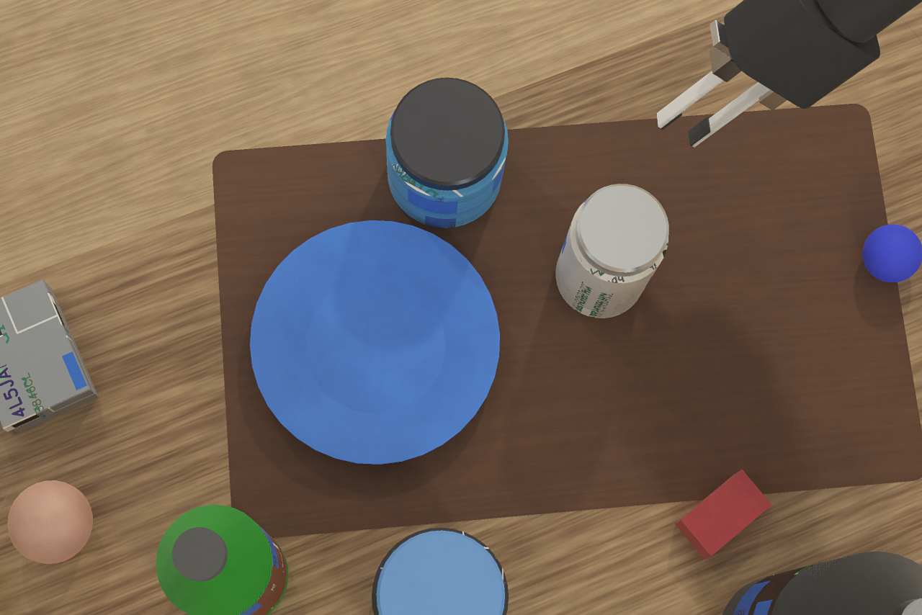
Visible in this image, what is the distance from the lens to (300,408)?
1.07 metres

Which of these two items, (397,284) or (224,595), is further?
(397,284)

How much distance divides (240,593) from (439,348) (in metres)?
0.27

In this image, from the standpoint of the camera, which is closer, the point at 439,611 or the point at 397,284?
the point at 439,611

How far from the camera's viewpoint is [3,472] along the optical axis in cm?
106.4

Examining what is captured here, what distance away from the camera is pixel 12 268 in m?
1.95

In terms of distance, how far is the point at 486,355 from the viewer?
1.08 meters

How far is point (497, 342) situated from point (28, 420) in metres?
0.34

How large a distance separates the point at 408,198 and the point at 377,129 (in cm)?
95.9

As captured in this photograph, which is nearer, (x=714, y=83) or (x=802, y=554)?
(x=714, y=83)

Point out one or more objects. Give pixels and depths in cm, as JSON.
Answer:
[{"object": "block", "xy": [723, 514], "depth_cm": 104.8}, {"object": "jar", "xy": [611, 250], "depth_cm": 98.2}]

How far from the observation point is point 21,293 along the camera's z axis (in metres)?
1.06

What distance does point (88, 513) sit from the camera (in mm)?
1026

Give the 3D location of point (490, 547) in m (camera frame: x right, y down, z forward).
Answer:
(0.021, 0.171, 1.063)

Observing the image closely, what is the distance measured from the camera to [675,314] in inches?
43.59

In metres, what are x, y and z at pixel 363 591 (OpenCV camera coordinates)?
(-0.069, 0.200, 1.053)

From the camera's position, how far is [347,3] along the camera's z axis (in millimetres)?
2054

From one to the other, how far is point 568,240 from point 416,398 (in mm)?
167
